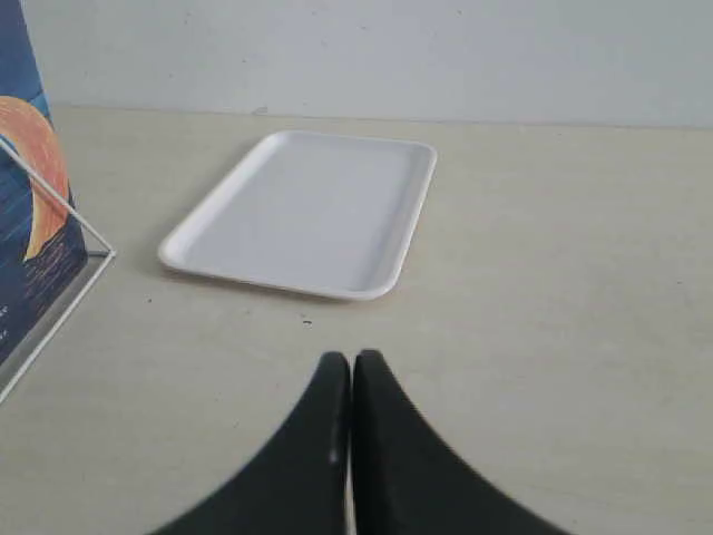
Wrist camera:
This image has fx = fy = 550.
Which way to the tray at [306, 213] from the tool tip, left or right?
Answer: left
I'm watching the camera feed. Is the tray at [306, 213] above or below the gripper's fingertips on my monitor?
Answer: above
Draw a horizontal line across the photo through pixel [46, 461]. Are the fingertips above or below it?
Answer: above
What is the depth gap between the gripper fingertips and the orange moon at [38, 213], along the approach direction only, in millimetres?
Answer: 264 millimetres
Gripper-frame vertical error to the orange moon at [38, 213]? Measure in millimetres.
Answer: down: 40 millimetres
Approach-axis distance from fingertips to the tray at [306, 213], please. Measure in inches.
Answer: 14.7 inches
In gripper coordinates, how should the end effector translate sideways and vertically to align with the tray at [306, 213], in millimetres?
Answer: left: 38 millimetres, down: 74 millimetres
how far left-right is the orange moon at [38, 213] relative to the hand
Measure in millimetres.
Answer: left: 213 millimetres
